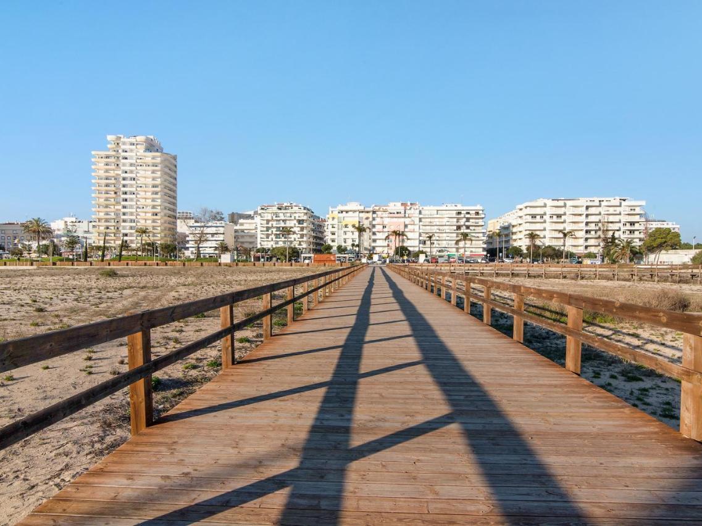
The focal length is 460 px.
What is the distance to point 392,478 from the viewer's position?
2.88m

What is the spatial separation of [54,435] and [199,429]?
8.09 ft

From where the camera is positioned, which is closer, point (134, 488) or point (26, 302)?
point (134, 488)

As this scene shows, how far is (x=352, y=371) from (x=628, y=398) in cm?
455

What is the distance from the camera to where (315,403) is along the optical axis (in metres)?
4.41

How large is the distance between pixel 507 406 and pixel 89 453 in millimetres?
4113

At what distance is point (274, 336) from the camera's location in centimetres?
821

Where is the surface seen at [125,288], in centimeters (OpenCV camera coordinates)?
(-1488, 169, 3039)

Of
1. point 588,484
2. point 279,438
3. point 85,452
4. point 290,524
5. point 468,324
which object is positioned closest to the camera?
point 290,524

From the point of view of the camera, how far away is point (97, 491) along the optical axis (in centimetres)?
276

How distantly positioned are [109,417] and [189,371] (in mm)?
2221

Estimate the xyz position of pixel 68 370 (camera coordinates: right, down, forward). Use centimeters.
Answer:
(-480, 184, 781)

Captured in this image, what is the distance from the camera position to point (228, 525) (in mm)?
2381

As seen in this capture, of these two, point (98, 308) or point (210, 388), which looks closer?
point (210, 388)

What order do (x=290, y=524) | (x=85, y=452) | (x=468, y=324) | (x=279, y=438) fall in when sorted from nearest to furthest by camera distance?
(x=290, y=524)
(x=279, y=438)
(x=85, y=452)
(x=468, y=324)

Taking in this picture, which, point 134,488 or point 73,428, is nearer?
point 134,488

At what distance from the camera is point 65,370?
7843 mm

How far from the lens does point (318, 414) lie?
4.10m

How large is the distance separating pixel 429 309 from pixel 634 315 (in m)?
8.86

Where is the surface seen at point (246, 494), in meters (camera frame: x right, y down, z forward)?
(-0.61, 1.36, 2.69)

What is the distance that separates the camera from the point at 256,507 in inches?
100

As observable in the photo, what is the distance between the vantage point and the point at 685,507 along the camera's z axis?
2.55m

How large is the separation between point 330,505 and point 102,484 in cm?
144
